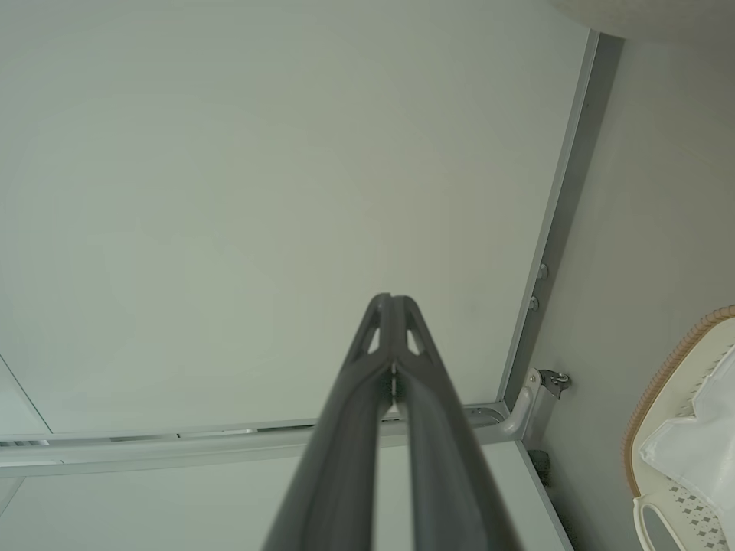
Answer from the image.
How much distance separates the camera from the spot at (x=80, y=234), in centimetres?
70.1 cm
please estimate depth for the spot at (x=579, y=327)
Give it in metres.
0.762 m
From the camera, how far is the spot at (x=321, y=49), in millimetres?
585 mm
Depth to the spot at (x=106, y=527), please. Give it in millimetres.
717 mm
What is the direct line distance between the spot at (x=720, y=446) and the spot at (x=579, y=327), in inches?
14.8 in
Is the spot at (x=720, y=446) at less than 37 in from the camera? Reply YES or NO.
YES
